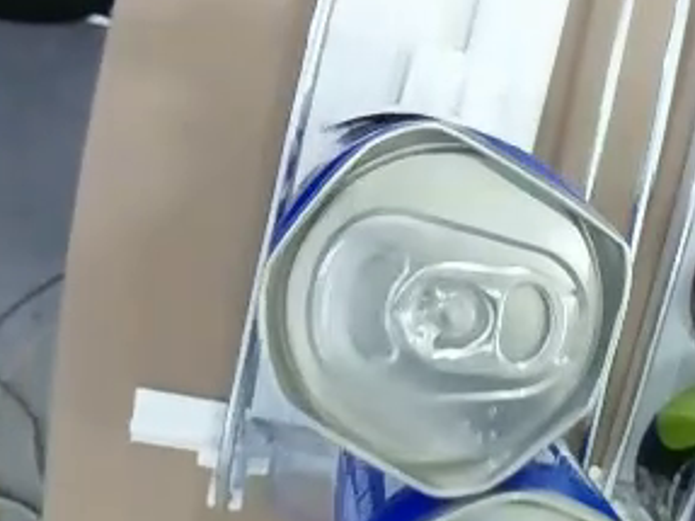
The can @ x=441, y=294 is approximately 5.1 centimeters in width.
